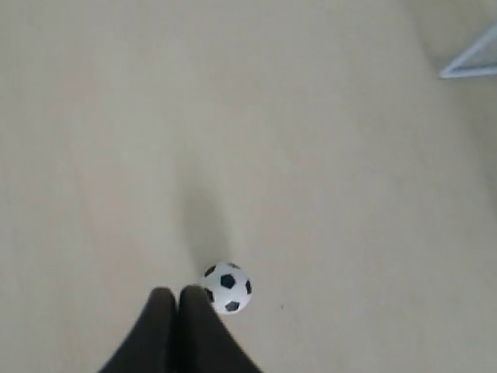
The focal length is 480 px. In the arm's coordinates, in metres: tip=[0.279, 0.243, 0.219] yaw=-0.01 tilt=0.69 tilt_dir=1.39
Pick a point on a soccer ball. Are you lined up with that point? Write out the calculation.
Soccer ball: at (225, 282)
Spot straight below the gripper: (128, 342)
Gap right in the image ≈ 0.062 m
Gap up in the image ≈ 0.039 m
Image right, in the arm's axes = (cos(yaw), sin(yaw)) = (cos(-0.01), sin(-0.01)) = (1.000, -0.010)
Image up, in the arm's axes = (-sin(yaw), cos(yaw)) = (0.010, 1.000)
Move = gap right × image right + gap up × image up = 0.062 × (1.000, -0.010) + 0.039 × (0.010, 1.000) = (0.062, 0.038) m
Target = tip + move = (0.279, 0.243) + (0.062, 0.038) = (0.341, 0.281) m
Length of the move = √(0.062² + 0.038²) = 0.073 m
Lined up (within 0.02 m)? 0.073 ≥ 0.02, so no
